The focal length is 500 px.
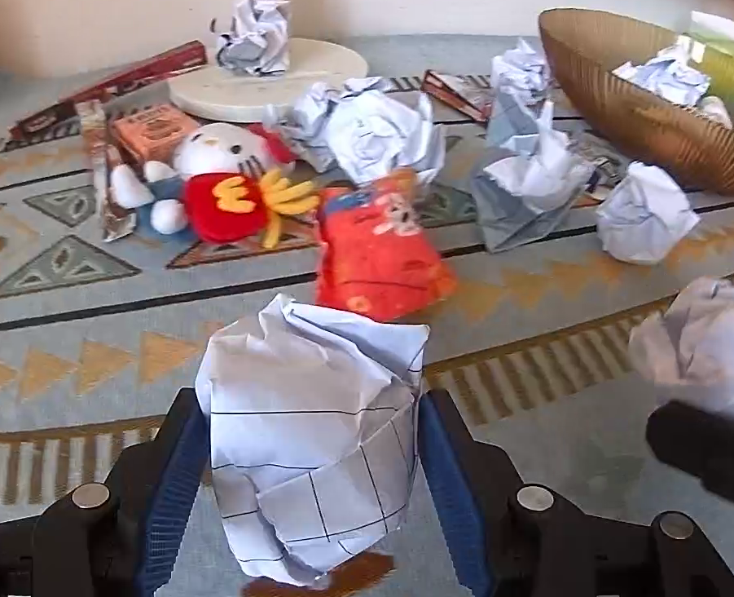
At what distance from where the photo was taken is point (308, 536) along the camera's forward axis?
89 millimetres

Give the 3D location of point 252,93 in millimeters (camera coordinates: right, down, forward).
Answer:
(-77, -141, 318)

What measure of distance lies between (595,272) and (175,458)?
21.7 cm

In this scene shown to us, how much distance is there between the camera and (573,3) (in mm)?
482

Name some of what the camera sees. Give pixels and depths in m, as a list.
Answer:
- grid-lined paper ball (316, 445): 0.090 m

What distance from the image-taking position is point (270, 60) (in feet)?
1.091

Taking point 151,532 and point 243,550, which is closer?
point 151,532

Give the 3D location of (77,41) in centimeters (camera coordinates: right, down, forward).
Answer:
(-26.6, -24.1, 36.7)

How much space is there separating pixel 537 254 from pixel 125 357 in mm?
197

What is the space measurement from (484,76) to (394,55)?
8.6 cm

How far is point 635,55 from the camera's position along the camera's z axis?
0.402 metres

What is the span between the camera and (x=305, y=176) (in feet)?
0.904

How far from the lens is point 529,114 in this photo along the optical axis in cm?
23.5

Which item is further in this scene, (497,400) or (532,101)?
(532,101)

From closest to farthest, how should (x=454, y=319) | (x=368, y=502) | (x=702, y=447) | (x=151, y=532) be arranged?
(x=151, y=532) < (x=368, y=502) < (x=702, y=447) < (x=454, y=319)

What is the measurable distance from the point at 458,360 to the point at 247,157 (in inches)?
5.32

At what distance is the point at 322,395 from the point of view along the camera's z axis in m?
0.096

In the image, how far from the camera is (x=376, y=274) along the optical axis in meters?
0.193
